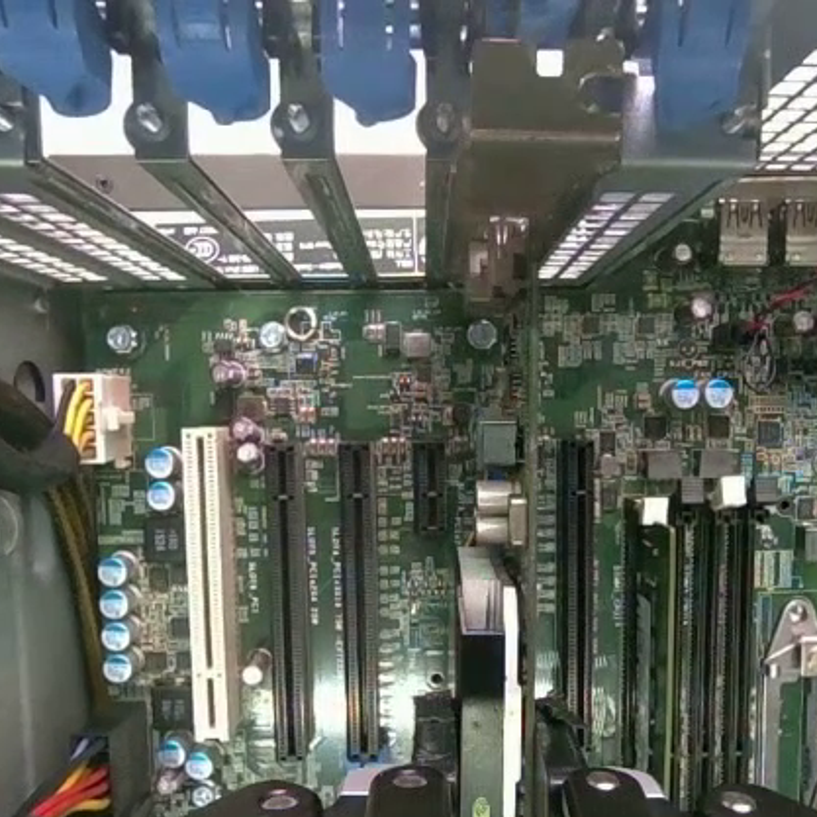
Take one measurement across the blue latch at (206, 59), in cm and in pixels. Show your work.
True size ≈ 1.2 cm
Edges: (163, 67), (263, 49)
Size in pixels = √((263 - 163)² + (67 - 49)²) = 102 px
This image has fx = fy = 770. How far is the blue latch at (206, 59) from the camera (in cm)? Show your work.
Distance = focal length · true size / size in pixels = 770 · 1.2 / 102 = 9.1 cm
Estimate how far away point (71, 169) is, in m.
0.114
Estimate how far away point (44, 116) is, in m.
0.106
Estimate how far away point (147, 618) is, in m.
0.219
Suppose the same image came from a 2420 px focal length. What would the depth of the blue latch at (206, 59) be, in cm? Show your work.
Distance = focal length · true size / size in pixels = 2420 · 1.2 / 102 = 28.5 cm
